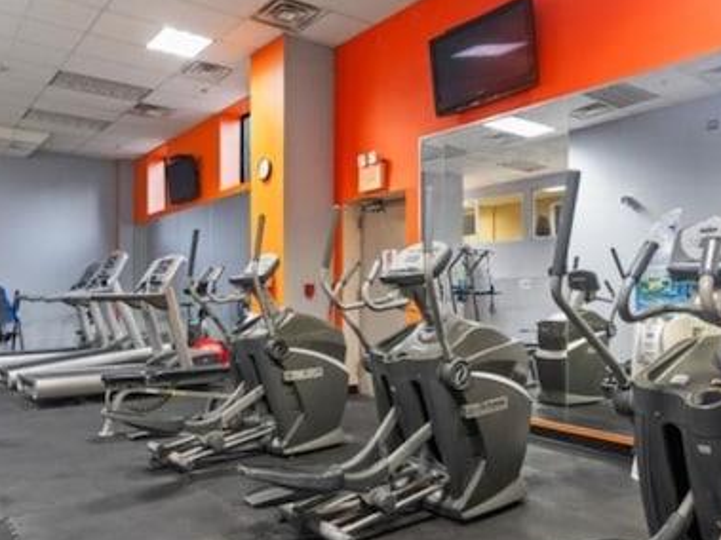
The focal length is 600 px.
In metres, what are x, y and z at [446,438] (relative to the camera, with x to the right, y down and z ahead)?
(0.41, 0.81, 2.95)

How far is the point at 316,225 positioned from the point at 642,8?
355 cm

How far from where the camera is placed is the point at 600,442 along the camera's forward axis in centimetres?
443

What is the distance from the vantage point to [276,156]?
641 cm

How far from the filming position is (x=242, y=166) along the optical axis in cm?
823

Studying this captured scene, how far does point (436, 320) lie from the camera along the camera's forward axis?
2.86m

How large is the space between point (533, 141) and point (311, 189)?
7.92 ft

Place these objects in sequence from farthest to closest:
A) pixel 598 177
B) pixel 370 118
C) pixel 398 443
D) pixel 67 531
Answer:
pixel 370 118 → pixel 598 177 → pixel 398 443 → pixel 67 531

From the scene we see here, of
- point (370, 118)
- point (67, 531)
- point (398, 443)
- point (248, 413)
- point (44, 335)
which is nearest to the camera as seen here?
point (67, 531)

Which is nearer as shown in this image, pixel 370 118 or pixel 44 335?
pixel 370 118

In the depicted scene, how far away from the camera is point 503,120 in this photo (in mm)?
5146

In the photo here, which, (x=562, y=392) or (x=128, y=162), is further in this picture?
(x=128, y=162)

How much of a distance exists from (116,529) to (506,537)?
1856mm

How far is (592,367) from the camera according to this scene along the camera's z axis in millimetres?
5406

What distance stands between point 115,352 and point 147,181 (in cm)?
496

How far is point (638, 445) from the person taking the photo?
6.94ft

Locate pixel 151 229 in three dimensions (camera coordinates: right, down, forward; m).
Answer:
(-4.04, -0.79, 11.27)

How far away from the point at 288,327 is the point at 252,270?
500mm

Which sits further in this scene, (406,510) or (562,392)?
(562,392)

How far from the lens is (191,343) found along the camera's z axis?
7.79 m

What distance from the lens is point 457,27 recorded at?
17.2ft

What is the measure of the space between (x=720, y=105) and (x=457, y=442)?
9.89 feet

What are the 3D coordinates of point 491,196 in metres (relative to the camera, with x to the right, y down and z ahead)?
(1.21, -0.68, 5.71)
